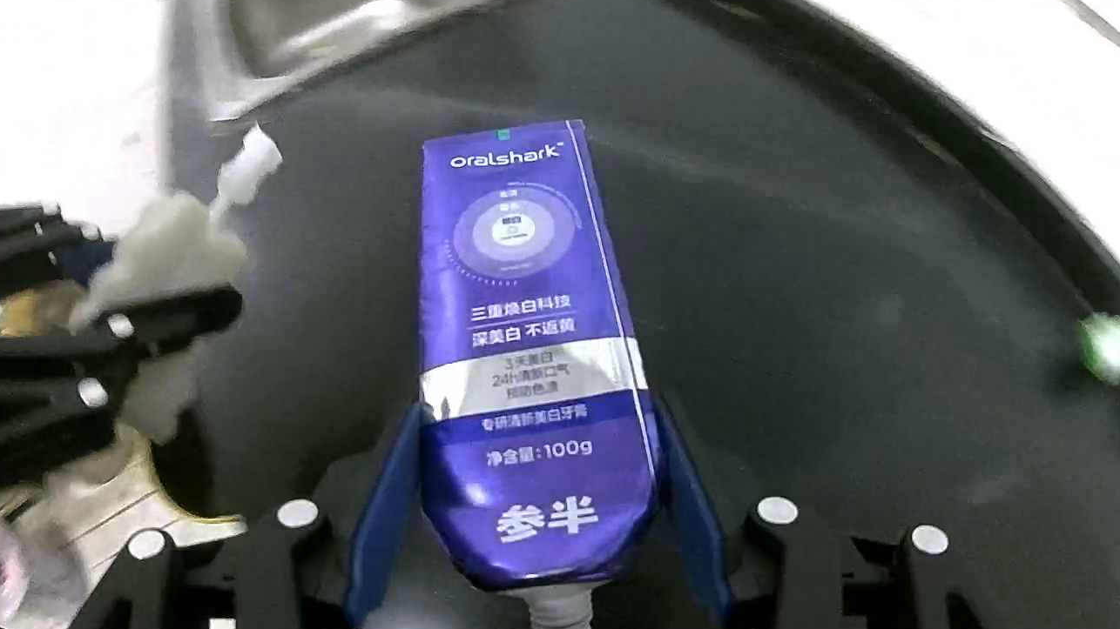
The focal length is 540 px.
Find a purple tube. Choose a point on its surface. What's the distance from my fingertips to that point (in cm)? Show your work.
Where the fingertips would meet: pixel (544, 429), depth ≈ 12.9 cm
Purple tube: pixel (543, 469), depth ≈ 10.4 cm
Ahead = object depth - fingertip depth = 10.4 - 12.9 = -2.5 cm
Right of the fingertips ≈ 0.0 cm
Down from the fingertips ≈ 0.1 cm
Distance = √(ahead² + right² + down²) = √((-2.5)² + 0.0² + 0.1²) = 2.5 cm
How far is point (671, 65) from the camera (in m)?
0.383
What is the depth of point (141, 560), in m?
0.056
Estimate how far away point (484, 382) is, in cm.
11.7
